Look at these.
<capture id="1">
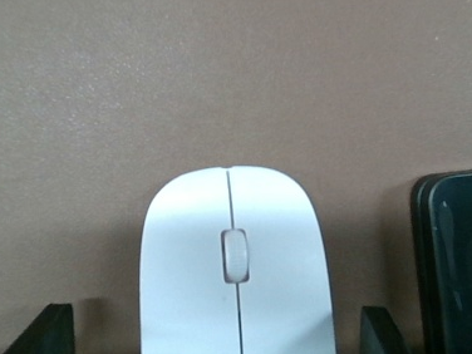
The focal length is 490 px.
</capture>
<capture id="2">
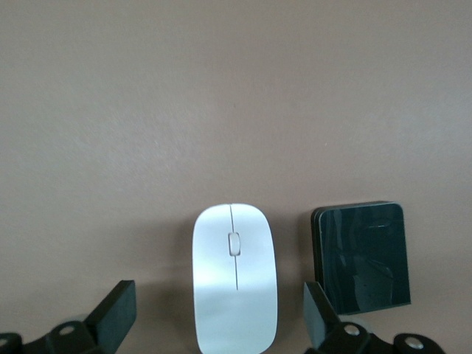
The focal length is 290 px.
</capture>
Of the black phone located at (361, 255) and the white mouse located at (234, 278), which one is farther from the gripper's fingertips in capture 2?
The black phone
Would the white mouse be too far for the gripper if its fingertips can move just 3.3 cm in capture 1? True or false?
False
